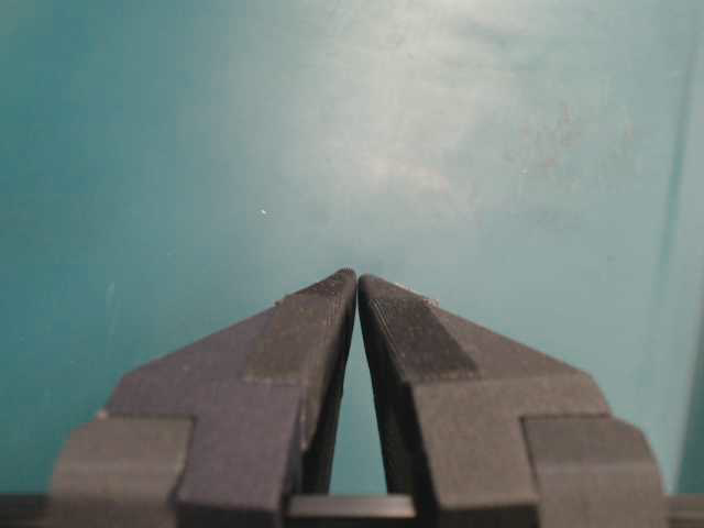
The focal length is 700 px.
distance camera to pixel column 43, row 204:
22.9cm.
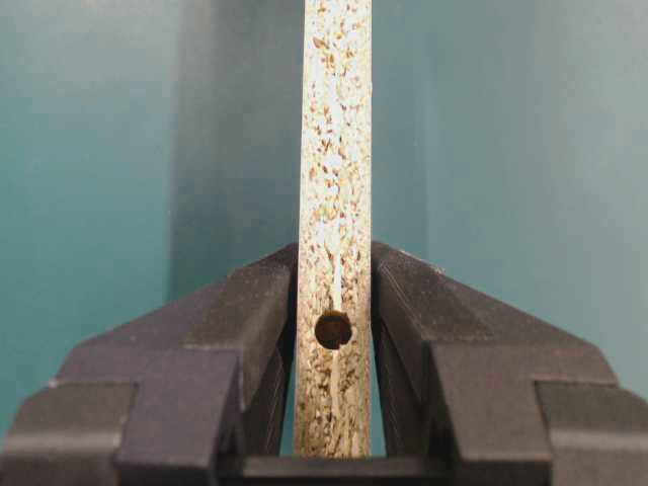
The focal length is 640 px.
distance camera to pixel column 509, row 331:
8.9cm.
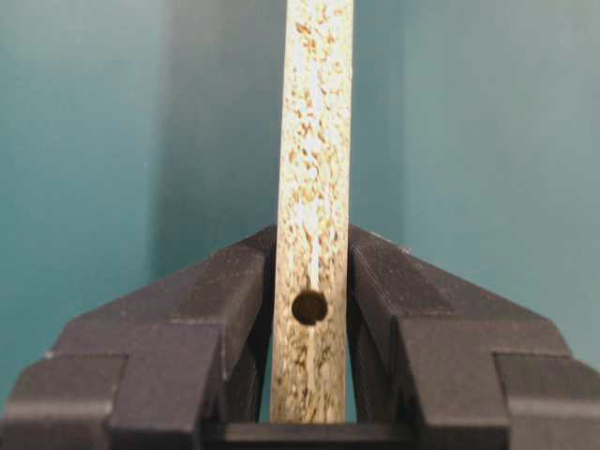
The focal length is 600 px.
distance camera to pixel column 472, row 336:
8.2cm.
